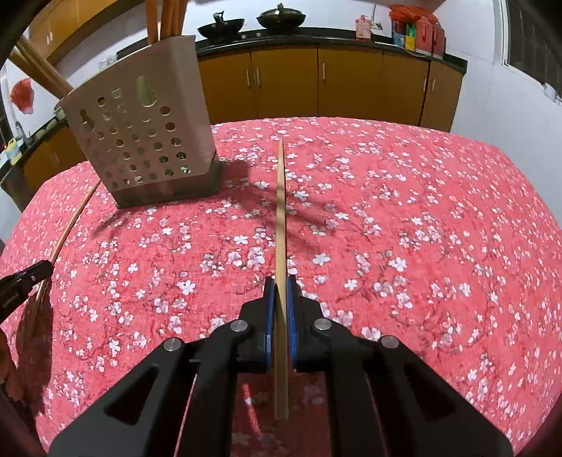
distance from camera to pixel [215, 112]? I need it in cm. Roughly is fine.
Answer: Approximately 116 centimetres
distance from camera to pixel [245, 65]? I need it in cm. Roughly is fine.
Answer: Approximately 95 centimetres
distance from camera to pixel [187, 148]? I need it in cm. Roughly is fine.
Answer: Approximately 16 centimetres
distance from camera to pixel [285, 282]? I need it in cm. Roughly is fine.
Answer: Approximately 13 centimetres
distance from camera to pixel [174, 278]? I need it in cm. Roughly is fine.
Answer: Approximately 14 centimetres
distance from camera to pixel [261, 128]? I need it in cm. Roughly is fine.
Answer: Approximately 28 centimetres
